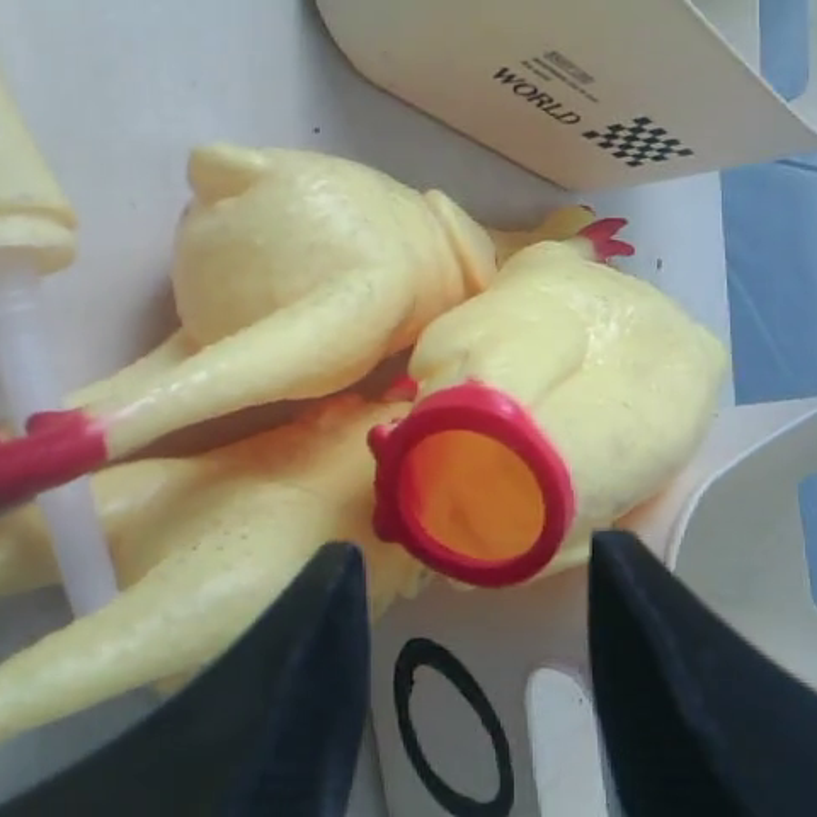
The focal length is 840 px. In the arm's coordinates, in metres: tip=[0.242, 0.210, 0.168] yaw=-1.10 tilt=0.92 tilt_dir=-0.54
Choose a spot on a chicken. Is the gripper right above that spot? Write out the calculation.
Chicken: at (569, 383)
Where the gripper would land: (89, 537)
Gap right in the picture ≈ 0.079 m
Gap up in the picture ≈ 0.038 m
Picture right, in the arm's axes = (cos(yaw), sin(yaw)) = (cos(-1.10), sin(-1.10)) = (0.454, -0.891)
Picture up, in the arm's axes = (-sin(yaw), cos(yaw)) = (0.891, 0.454)
Move = gap right × picture right + gap up × picture up = 0.079 × (0.454, -0.891) + 0.038 × (0.891, 0.454) = (0.070, -0.053) m
New position = tip + move = (0.242, 0.210) + (0.070, -0.053) = (0.312, 0.157) m
Distance to move = √(0.070² + (-0.053)²) = 0.088 m
Lined up (within 0.02 m)? 0.088 ≥ 0.02, so no
